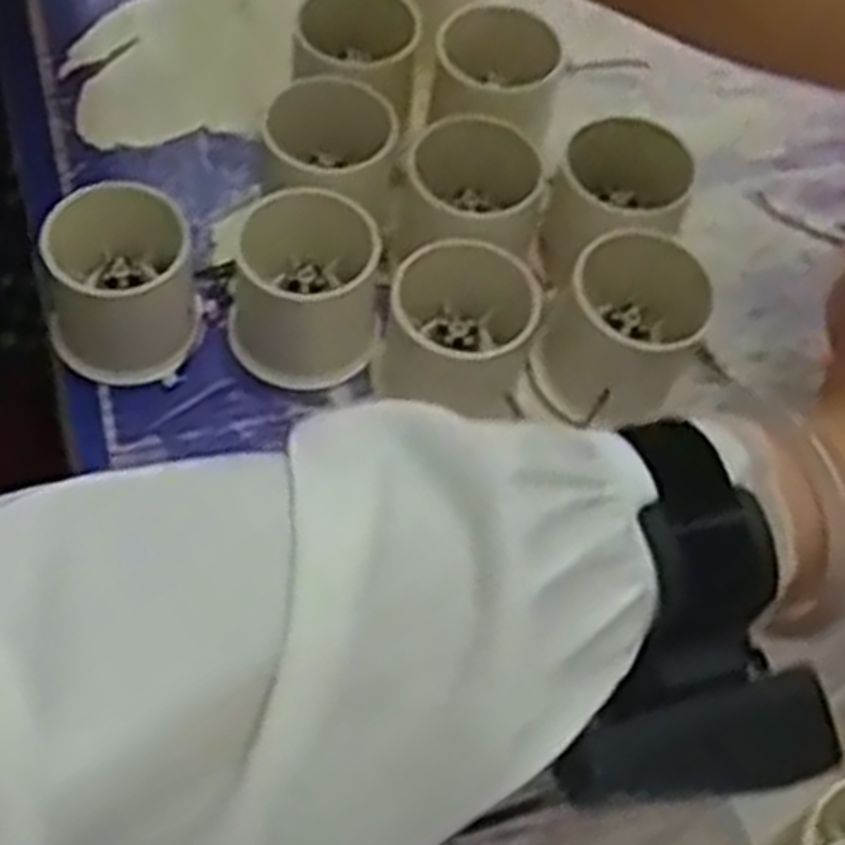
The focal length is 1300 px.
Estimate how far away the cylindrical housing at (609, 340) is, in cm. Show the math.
Edge pixels: (673, 238), (567, 421)
True size ~ 7.6 cm
Size in the image = sqrt((673 - 567)**2 + (421 - 238)**2) = 211 px
Distance from the camera = focal length * true size / size in the image = 1300 * 7.6 / 211 = 46.8 cm
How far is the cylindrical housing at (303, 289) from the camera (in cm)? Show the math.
Edge pixels: (306, 187), (306, 392)
True size ~ 7.5 cm
Size in the image = 392 - 187 = 205 px
Distance from the camera = focal length * true size / size in the image = 1300 * 7.5 / 205 = 47.6 cm
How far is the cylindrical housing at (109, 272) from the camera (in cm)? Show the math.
Edge pixels: (119, 181), (119, 387)
True size ~ 7.5 cm
Size in the image = 387 - 181 = 206 px
Distance from the camera = focal length * true size / size in the image = 1300 * 7.5 / 206 = 47.3 cm
